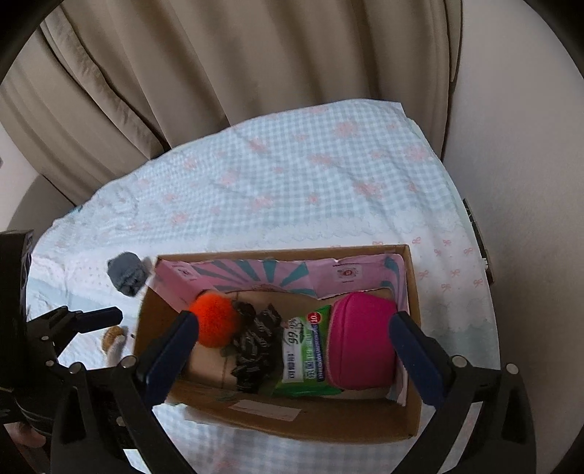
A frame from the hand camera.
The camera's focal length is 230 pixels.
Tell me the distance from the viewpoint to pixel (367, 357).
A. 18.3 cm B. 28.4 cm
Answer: A. 18.3 cm
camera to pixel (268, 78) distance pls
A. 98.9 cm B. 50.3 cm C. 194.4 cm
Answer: B. 50.3 cm
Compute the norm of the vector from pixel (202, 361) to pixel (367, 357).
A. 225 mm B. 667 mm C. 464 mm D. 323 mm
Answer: A. 225 mm
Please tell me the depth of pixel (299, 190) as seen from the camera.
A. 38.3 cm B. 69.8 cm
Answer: A. 38.3 cm
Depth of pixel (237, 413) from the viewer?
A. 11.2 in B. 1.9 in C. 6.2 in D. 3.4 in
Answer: C. 6.2 in
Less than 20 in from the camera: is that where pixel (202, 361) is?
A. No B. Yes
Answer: B. Yes
